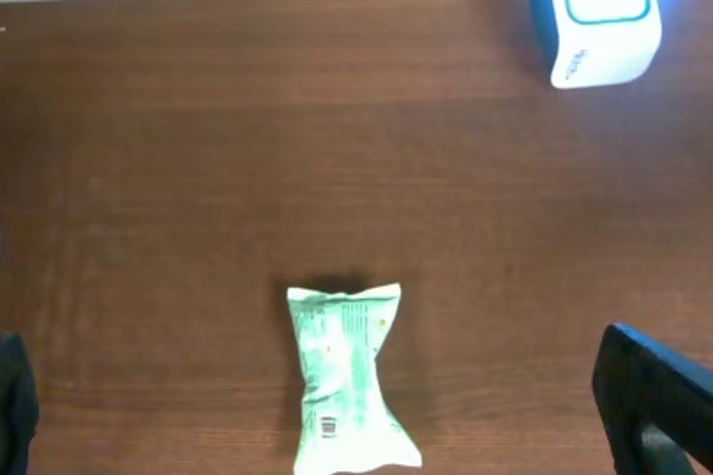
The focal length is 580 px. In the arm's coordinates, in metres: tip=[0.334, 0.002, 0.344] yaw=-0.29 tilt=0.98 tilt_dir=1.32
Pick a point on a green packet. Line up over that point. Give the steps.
Green packet: pixel (353, 437)
Spot straight below the gripper: (344, 458)
Gap right in the image ≈ 0.007 m
Gap up in the image ≈ 0.012 m
Image right, in the arm's axes = (cos(yaw), sin(yaw)) = (cos(-0.29), sin(-0.29)) = (0.958, -0.286)
Image up, in the arm's axes = (-sin(yaw), cos(yaw)) = (0.286, 0.958)
Move = gap right · image right + gap up · image up = 0.007 · (0.958, -0.286) + 0.012 · (0.286, 0.958) = (0.010, 0.009) m
New position = tip + move = (0.334, 0.002) + (0.010, 0.009) = (0.344, 0.011) m
Distance to move = √(0.010² + 0.009²) = 0.013 m
Lined up already (within 0.02 m)? 0.013 < 0.02, so yes
